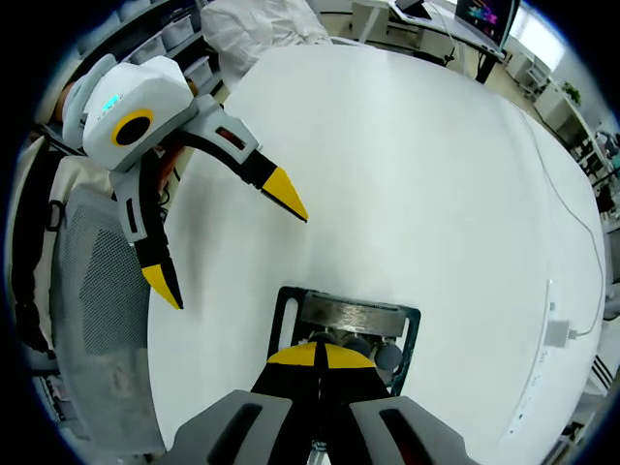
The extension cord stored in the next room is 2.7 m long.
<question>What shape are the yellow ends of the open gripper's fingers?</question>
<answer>Pointed and tapering</answer>
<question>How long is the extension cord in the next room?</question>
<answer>The extension cord is 2.7 m long.</answer>
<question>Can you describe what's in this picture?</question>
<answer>Two robot grippers with yellow-tipped fingers are over a white table, one open and the other closed above a dark-framed tray holding metallic and dark items, with a cluttered room around them.</answer>
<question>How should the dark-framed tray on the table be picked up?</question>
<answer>Grip it by its frame and keep it level so that nothing inside falls out.</answer>
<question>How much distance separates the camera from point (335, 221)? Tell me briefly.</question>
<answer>20.2 cm from the camera.</answer>
